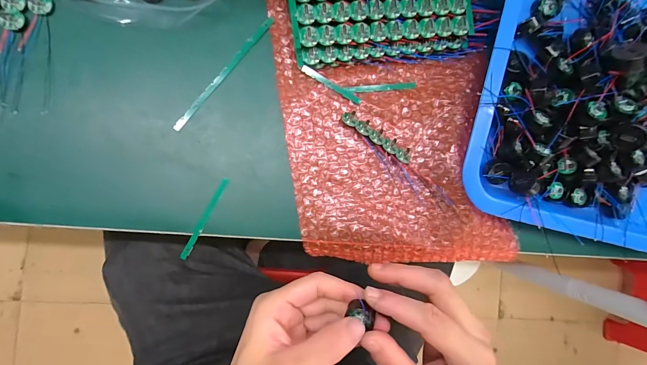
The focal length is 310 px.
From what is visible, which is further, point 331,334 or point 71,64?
point 71,64

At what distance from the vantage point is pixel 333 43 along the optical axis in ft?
0.81

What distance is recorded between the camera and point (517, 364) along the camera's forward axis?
1115 mm

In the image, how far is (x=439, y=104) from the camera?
272mm

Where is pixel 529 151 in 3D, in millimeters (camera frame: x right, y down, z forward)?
(172, -26, 260)

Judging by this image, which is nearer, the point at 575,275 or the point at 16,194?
the point at 16,194

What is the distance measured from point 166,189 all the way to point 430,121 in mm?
233

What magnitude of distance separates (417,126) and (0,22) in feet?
1.11

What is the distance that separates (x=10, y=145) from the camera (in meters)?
0.23

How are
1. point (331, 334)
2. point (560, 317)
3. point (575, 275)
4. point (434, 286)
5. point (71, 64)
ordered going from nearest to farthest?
1. point (331, 334)
2. point (434, 286)
3. point (71, 64)
4. point (560, 317)
5. point (575, 275)

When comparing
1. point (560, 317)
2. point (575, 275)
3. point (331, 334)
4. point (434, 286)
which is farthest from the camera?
point (575, 275)

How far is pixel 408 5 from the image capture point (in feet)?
0.82

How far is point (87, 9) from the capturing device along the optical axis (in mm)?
243

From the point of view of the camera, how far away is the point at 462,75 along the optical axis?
279 mm

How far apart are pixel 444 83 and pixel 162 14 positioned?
24.4 cm

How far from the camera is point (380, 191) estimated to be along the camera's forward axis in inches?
10.80

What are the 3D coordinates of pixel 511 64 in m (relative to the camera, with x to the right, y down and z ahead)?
(0.162, -0.101, 0.267)

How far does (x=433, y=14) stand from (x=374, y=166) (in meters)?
0.13

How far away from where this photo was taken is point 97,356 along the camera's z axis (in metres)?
0.96

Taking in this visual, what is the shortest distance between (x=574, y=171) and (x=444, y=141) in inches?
4.62

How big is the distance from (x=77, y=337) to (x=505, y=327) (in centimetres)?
140.4

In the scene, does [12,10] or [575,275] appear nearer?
[12,10]

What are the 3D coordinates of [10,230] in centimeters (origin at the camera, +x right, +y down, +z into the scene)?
(-96.4, 14.8, 95.9)
